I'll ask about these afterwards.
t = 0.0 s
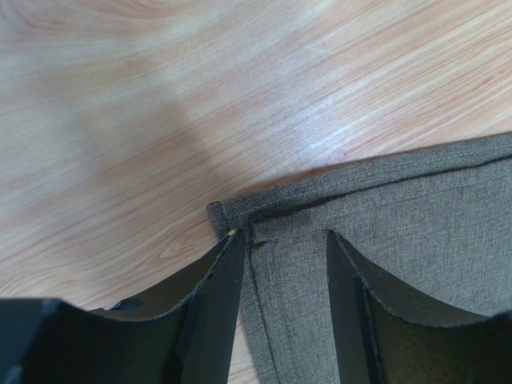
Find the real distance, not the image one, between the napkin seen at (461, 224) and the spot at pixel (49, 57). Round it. 8 in.
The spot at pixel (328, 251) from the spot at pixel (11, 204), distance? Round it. 5 in.
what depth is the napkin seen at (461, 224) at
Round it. 7 in.
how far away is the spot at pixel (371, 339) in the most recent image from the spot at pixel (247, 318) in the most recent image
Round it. 5 in.
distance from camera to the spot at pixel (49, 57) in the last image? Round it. 5 in.
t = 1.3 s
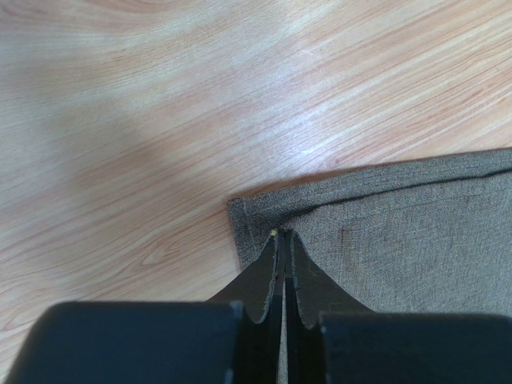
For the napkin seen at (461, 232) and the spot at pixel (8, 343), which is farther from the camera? The napkin seen at (461, 232).
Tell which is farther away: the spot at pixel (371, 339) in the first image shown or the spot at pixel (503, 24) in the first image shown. The spot at pixel (503, 24) in the first image shown.
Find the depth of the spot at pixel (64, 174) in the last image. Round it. 5 in.
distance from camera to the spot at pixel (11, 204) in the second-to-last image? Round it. 5 in.
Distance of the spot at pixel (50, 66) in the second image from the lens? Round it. 4 in.
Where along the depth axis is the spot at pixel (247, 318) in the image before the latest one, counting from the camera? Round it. 7 in.
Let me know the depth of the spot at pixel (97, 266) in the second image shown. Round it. 5 in.
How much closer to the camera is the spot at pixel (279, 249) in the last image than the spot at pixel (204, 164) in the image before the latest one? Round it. 1 in.
